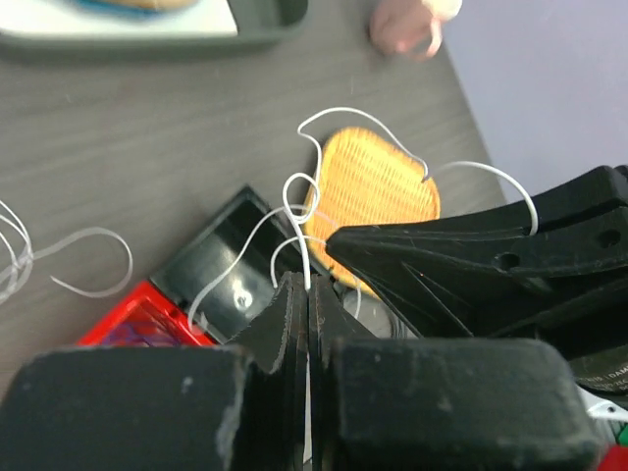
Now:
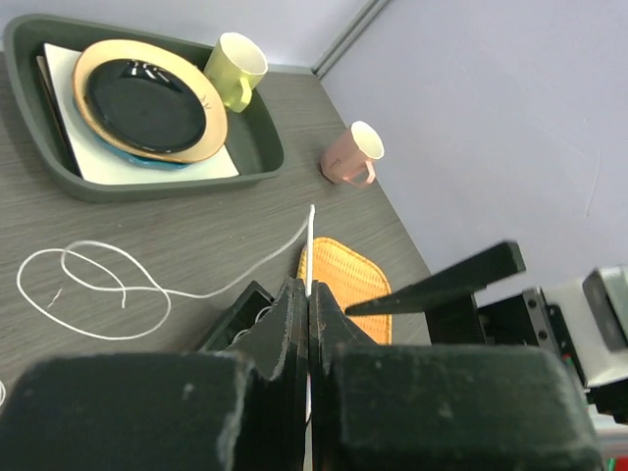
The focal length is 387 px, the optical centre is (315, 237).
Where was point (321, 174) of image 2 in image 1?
[367, 38]
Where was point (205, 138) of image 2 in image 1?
out of view
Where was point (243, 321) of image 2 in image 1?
[232, 235]
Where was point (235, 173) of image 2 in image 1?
[234, 27]
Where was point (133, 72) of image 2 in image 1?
out of view
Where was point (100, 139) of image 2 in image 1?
out of view
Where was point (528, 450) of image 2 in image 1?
on the gripper
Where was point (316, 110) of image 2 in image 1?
out of view
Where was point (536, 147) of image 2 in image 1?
out of view
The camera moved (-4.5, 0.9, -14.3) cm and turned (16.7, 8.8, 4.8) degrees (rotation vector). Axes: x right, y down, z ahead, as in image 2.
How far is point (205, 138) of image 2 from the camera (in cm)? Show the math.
Same point in image 1: out of view, so can't triangulate
Estimated depth ≈ 53.7 cm
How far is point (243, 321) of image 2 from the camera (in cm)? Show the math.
Same point in image 1: (232, 235)
Lens distortion: small
With the camera's turn undone = (232, 235) rotated by (-16.7, -8.8, -4.8) degrees = (166, 364)
Disparity in x = 166 − 243 = -77 px
Pixels from centre = 166 − 315 = -149 px
Depth = (focal length × move right − pixels from centre × move ahead) ÷ disparity = (387 × (-4.5) − (-149) × (-14.3)) ÷ (-77) = (-1741.5 − 2130.7) ÷ (-77) = -3872.2 ÷ (-77) = 50.3 cm
